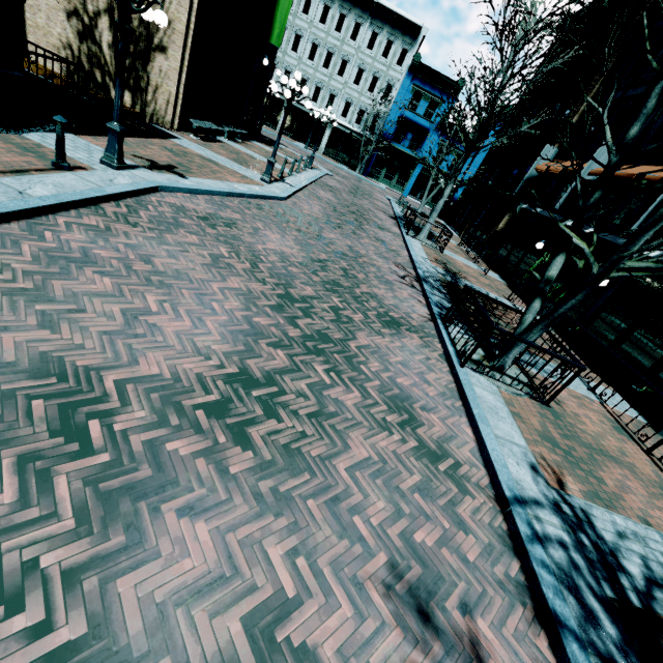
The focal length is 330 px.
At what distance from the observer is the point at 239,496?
9.29ft

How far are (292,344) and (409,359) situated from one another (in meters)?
2.36

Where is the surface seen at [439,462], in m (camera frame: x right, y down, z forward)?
(1.38, 1.67, 4.21)

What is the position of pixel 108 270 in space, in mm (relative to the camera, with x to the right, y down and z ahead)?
(-3091, -839, 4590)

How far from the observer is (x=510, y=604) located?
3057mm

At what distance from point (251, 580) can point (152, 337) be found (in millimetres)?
2775

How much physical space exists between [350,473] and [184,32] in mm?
16167

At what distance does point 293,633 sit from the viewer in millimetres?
2238

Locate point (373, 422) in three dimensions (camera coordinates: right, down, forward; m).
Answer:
(0.55, 1.18, 4.32)

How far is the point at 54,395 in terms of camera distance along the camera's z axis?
9.45 feet

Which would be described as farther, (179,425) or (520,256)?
(520,256)

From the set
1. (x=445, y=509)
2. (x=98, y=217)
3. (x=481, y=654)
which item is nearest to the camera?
(x=481, y=654)

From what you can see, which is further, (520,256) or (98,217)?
(520,256)

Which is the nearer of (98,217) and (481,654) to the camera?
(481,654)

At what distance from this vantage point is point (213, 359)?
4.03m

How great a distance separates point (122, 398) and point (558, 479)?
572 centimetres

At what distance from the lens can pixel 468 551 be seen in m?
3.33

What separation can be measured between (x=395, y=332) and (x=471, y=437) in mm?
2608

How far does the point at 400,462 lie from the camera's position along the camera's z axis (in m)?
3.94

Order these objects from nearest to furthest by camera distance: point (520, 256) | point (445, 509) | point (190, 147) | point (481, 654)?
1. point (481, 654)
2. point (445, 509)
3. point (190, 147)
4. point (520, 256)

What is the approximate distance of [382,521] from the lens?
320 centimetres

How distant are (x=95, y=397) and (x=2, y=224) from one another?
11.1 feet

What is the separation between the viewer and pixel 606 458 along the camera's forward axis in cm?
595
